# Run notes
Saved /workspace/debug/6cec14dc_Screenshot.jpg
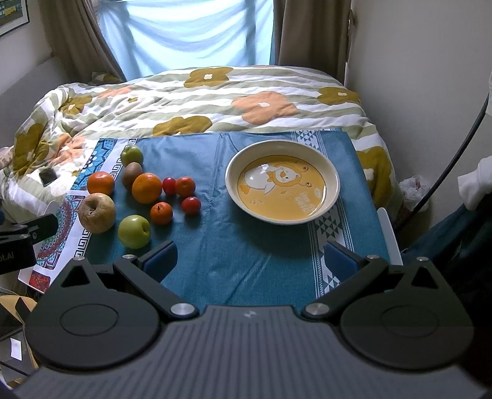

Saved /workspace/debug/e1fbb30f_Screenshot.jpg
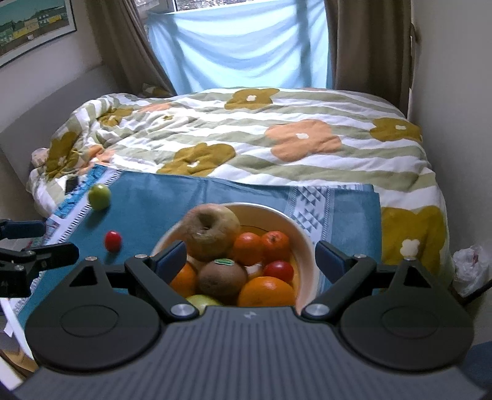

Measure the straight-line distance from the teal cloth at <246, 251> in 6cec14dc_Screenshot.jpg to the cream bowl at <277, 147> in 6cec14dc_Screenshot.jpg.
231 millimeters

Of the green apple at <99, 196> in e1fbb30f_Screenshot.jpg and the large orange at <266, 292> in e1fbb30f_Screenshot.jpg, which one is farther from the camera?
the green apple

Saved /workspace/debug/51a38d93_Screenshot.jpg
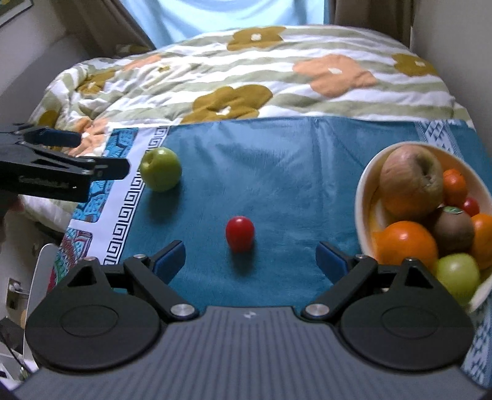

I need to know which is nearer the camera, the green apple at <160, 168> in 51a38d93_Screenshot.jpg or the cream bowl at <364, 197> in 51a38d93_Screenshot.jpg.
the cream bowl

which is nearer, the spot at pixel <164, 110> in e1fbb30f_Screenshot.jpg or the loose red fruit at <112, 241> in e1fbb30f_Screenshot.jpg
the loose red fruit at <112, 241> in e1fbb30f_Screenshot.jpg

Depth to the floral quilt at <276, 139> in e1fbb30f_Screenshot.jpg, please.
836 millimeters

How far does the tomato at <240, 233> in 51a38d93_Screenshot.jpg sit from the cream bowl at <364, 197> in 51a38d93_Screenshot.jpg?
124 millimeters

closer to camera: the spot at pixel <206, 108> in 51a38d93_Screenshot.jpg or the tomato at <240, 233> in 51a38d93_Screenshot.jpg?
the tomato at <240, 233> in 51a38d93_Screenshot.jpg

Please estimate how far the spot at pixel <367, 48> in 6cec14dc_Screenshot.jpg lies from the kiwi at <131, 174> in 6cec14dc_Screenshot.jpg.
1365 millimeters

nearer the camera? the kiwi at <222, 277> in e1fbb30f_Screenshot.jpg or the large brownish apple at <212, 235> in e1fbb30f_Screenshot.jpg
the kiwi

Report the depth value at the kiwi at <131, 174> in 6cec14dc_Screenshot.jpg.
406 millimeters

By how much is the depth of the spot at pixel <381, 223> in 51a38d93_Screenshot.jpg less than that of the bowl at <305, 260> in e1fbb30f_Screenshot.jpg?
42 millimeters

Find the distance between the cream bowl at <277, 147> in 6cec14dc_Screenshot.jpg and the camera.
468 millimeters

